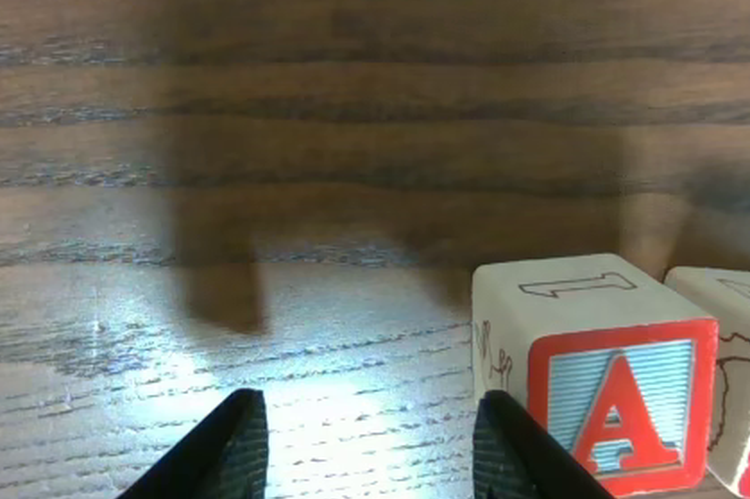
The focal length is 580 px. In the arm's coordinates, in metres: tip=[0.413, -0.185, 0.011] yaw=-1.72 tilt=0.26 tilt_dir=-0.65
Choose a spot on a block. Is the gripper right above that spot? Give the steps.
Block: pixel (595, 344)
Spot straight below the gripper: (348, 365)
Error right in the picture ≈ 0.033 m
Error up in the picture ≈ 0.017 m
Picture right, in the arm's axes = (cos(yaw), sin(yaw)) = (cos(-1.72), sin(-1.72)) = (-0.149, -0.989)
Picture up, in the arm's axes = (-sin(yaw), cos(yaw)) = (0.989, -0.149)
Move = error right * picture right + error up * picture up = 0.033 * (-0.149, -0.989) + 0.017 * (0.989, -0.149) = (0.012, -0.035) m
Target = tip + move = (0.413, -0.185) + (0.012, -0.035) = (0.425, -0.220) m
Distance to move = sqrt(0.012^2 + (-0.035)^2) = 0.037 m
Lined up (within 0.02 m)? 0.037 >= 0.02, so no
